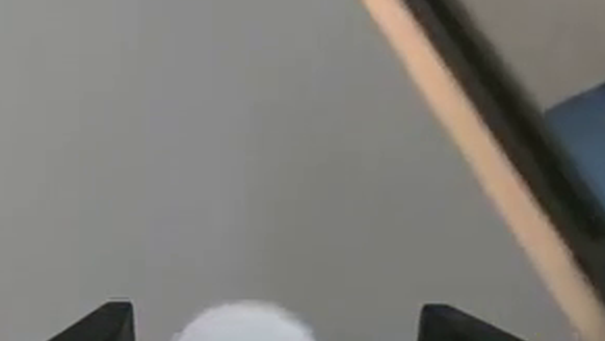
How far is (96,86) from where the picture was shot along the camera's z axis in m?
0.206

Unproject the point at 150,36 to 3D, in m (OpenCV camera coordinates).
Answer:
(-0.050, -0.044, 0.220)

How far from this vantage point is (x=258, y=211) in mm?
192

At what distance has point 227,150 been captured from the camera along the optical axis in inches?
7.92

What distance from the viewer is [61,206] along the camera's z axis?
0.182 meters

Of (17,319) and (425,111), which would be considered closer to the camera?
(17,319)

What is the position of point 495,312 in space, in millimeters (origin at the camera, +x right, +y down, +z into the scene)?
(52, 39, 188)

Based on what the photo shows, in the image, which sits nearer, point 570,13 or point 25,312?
point 25,312

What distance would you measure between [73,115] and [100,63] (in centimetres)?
2.2

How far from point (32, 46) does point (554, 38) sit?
129.9cm

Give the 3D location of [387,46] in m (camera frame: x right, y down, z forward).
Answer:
(0.028, -0.041, 0.234)

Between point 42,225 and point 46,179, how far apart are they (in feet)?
0.048

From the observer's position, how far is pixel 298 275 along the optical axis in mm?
184

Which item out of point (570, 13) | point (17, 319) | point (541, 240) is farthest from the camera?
point (570, 13)

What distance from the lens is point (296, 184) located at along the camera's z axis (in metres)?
0.199

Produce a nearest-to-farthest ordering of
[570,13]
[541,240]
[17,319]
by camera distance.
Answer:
[17,319] → [541,240] → [570,13]

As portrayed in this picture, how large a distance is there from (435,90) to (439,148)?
0.022 m

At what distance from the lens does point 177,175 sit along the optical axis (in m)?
0.194

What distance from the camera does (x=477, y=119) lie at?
22.1 centimetres

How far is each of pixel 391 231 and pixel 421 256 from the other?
0.035 ft

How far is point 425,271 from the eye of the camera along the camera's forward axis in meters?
0.191
